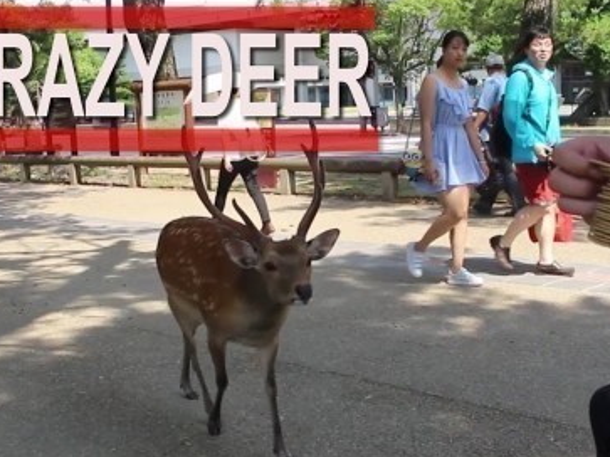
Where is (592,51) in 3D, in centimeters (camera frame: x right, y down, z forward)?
(1176, -726, 3855)

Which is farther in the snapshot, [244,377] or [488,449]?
[244,377]

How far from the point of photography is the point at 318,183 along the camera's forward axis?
4.51 meters

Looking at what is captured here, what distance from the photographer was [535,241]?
296 inches

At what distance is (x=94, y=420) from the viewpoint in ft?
15.1

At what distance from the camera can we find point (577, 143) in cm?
142

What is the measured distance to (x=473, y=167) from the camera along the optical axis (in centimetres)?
693

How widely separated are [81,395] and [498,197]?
24.1 ft

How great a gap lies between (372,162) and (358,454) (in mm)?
8661

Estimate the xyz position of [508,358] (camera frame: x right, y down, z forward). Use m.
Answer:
(1.13, 0.72, 5.25)

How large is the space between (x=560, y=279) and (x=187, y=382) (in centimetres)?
331

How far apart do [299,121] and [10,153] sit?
11.4 m

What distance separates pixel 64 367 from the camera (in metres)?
5.54

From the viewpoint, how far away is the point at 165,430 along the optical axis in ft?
14.6

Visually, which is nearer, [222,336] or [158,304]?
[222,336]

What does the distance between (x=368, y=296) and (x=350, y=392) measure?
2.06m

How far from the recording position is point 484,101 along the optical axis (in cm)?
930

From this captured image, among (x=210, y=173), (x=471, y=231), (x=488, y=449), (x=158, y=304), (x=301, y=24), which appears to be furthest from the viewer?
(x=301, y=24)

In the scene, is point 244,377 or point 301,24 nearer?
point 244,377

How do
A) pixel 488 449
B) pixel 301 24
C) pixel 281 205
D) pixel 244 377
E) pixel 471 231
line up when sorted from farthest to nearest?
pixel 301 24 > pixel 281 205 > pixel 471 231 > pixel 244 377 > pixel 488 449

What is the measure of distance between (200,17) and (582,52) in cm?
1694

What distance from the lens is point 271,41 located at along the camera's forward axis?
28.7m

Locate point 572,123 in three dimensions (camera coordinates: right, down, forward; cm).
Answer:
(1185, -466, 4180)
